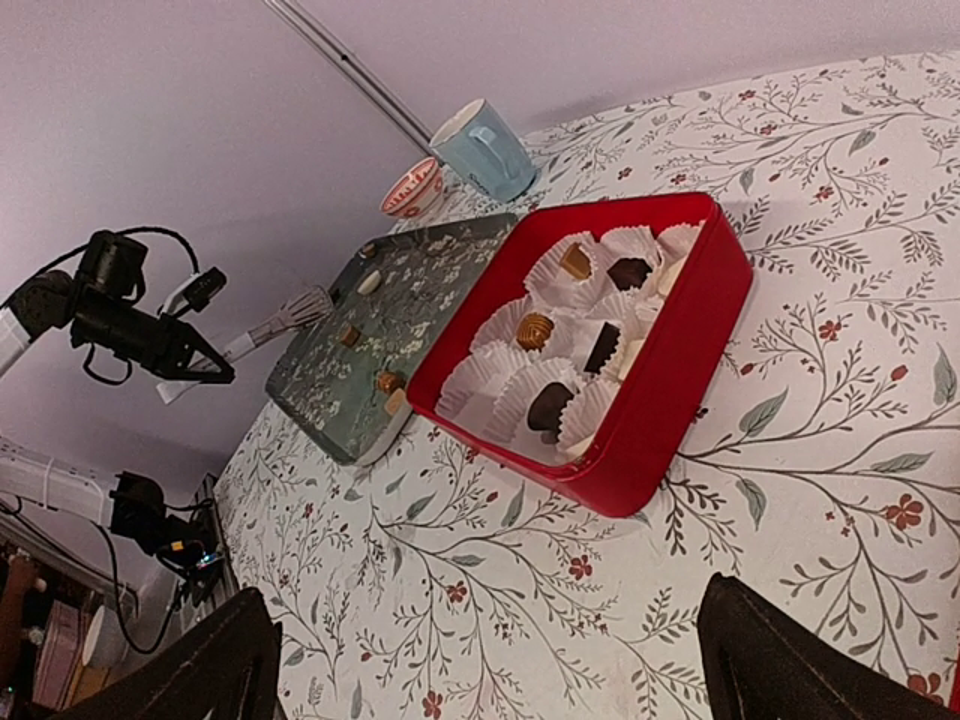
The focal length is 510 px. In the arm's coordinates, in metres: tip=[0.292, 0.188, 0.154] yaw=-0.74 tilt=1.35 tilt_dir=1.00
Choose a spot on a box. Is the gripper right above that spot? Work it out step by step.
Box: pixel (615, 479)
Where the gripper would land: (712, 685)
Error right in the picture ≈ -0.012 m
Error up in the picture ≈ 0.099 m
Picture right, in the arm's axes = (cos(yaw), sin(yaw)) = (cos(-0.74), sin(-0.74)) = (0.738, -0.674)
Picture up, in the arm's axes = (-sin(yaw), cos(yaw)) = (0.674, 0.738)
Move = error right * picture right + error up * picture up = -0.012 * (0.738, -0.674) + 0.099 * (0.674, 0.738) = (0.058, 0.081) m
Target = tip + move = (0.292, 0.188) + (0.058, 0.081) = (0.350, 0.269) m
Distance to move = sqrt(0.058^2 + 0.081^2) = 0.100 m
Lined up (within 0.02 m)? 0.100 >= 0.02, so no
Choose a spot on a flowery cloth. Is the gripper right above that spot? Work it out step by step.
Flowery cloth: pixel (438, 588)
Where the gripper would land: (712, 685)
Error right in the picture ≈ -0.158 m
Error up in the picture ≈ 0.097 m
Picture right, in the arm's axes = (cos(yaw), sin(yaw)) = (cos(-0.74), sin(-0.74)) = (0.738, -0.674)
Picture up, in the arm's axes = (-sin(yaw), cos(yaw)) = (0.674, 0.738)
Move = error right * picture right + error up * picture up = -0.158 * (0.738, -0.674) + 0.097 * (0.674, 0.738) = (-0.051, 0.178) m
Target = tip + move = (0.292, 0.188) + (-0.051, 0.178) = (0.241, 0.366) m
Distance to move = sqrt((-0.051)^2 + 0.178^2) = 0.185 m
Lined up (within 0.02 m)? 0.185 >= 0.02, so no
